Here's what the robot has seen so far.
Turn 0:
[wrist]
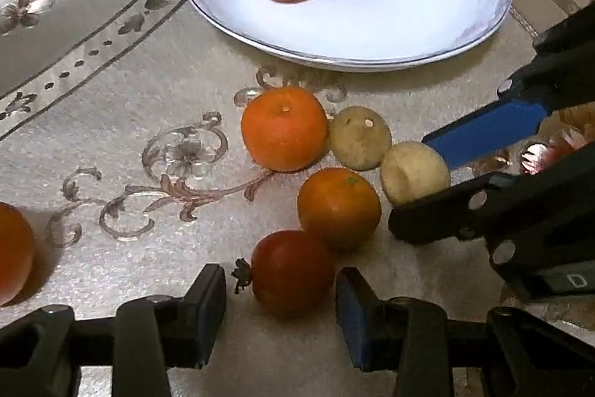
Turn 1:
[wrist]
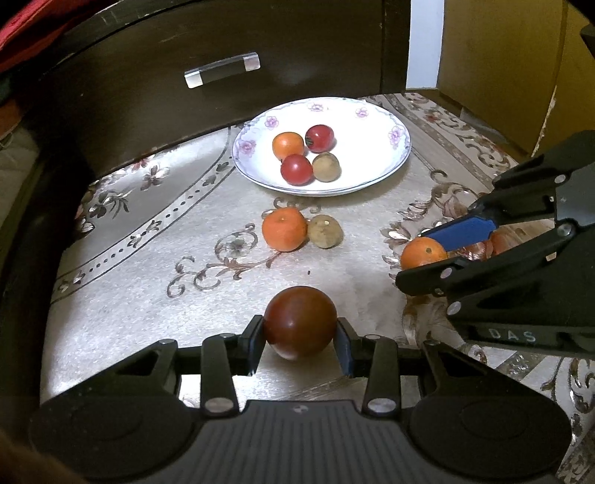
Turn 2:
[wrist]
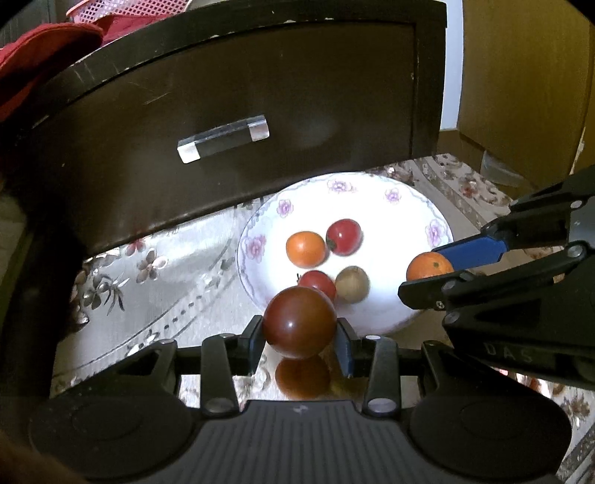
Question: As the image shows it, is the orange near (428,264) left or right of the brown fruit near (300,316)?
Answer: Right

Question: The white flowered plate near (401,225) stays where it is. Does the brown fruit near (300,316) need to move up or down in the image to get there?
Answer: Up

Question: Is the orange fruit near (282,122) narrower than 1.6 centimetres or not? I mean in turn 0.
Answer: No

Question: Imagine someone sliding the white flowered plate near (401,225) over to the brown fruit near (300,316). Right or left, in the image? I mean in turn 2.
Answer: Left

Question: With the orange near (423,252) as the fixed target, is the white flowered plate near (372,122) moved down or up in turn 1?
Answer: Down

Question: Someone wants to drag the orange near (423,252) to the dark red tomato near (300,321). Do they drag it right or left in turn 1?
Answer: Left

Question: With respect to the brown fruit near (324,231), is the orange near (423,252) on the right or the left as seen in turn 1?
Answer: Right

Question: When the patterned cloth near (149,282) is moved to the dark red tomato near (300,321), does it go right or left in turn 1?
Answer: Right

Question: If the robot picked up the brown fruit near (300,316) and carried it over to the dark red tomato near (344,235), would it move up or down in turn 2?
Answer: Up

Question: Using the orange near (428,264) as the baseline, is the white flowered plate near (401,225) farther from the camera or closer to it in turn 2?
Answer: Farther

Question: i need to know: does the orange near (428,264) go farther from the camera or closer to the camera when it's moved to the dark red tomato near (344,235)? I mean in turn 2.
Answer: Farther

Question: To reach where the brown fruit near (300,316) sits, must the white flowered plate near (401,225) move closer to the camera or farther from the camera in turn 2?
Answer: Closer

